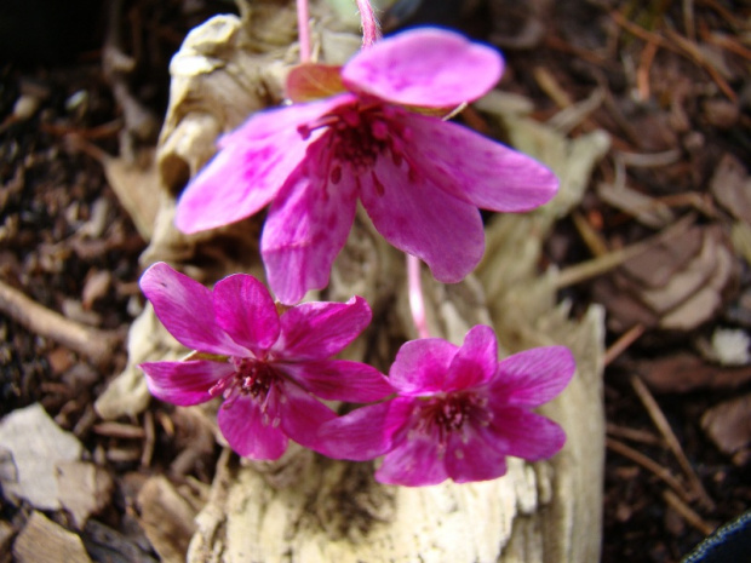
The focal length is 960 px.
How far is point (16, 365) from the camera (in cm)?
9.9
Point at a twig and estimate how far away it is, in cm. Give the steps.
Location: (618, 256)
Edges: (555, 285), (694, 219)
Span in the image = sqrt((694 - 555)**2 + (285 - 219)**2) = 154 px
True span ~ 1.9 cm
Distance from the camera = focal length * true span / span in the image = 960 * 1.9 / 154 = 11.8 cm
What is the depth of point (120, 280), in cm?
10.8
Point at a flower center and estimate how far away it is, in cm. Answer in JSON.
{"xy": [359, 137], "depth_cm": 8.0}
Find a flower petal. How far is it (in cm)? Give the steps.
Location: (250, 167)
Edges: (179, 229), (348, 95)
Span in the image = sqrt((348 - 179)**2 + (229 - 95)**2) = 216 px
True span ~ 1.7 cm
Distance from the camera = focal length * true span / span in the image = 960 * 1.7 / 216 = 7.6 cm
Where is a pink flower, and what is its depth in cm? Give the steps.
Location: (372, 166)
Edges: (176, 220), (543, 166)
Span in the image = sqrt((543 - 176)**2 + (220 - 166)**2) = 371 px
True span ~ 3.0 cm
Distance from the camera = focal length * true span / span in the image = 960 * 3.0 / 371 = 7.8 cm
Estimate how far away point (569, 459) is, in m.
0.09
